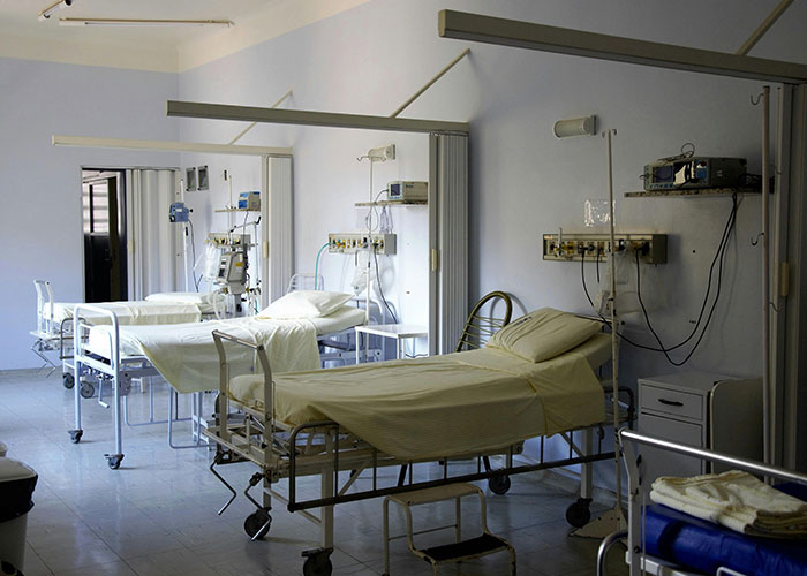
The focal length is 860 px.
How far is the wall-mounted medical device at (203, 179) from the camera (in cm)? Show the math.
Opposite edges: (203, 165), (203, 190)
Actual size ~ 31.0 cm
Size in pixels = 190 - 165 = 25 px
Depth = focal length * actual size / size in pixels = 860 * 31.0 / 25 = 1066.4 cm
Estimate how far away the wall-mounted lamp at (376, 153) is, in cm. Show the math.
Opposite edges: (356, 158), (396, 152)
Actual size ~ 33.6 cm
Size in pixels = sqrt((396 - 356)**2 + (158 - 152)**2) = 40 px
Depth = focal length * actual size / size in pixels = 860 * 33.6 / 40 = 722.4 cm
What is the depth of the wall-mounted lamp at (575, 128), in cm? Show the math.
Opposite edges: (552, 128), (597, 125)
Actual size ~ 28.2 cm
Size in pixels = sqrt((597 - 552)**2 + (128 - 125)**2) = 45 px
Depth = focal length * actual size / size in pixels = 860 * 28.2 / 45 = 538.9 cm
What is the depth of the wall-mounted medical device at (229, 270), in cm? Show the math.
Opposite edges: (231, 251), (231, 294)
Actual size ~ 40.1 cm
Size in pixels = 294 - 251 = 43 px
Depth = focal length * actual size / size in pixels = 860 * 40.1 / 43 = 802.0 cm
